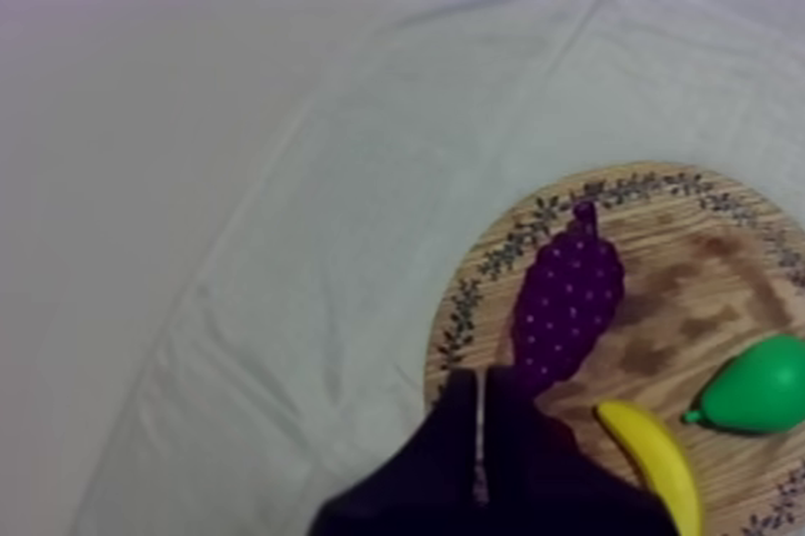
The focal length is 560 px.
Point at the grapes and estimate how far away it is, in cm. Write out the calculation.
Pixel: (570, 302)
Opposite edges: (526, 276), (605, 329)
Size in pixels = sqrt((605 - 526)^2 + (329 - 276)^2) = 95 px
True size ≈ 6.5 cm
Distance from the camera = focal length * true size / size in pixels = 560 * 6.5 / 95 = 38.3 cm
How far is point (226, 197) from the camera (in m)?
0.500
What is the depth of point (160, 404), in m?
0.479
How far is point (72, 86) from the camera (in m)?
0.314
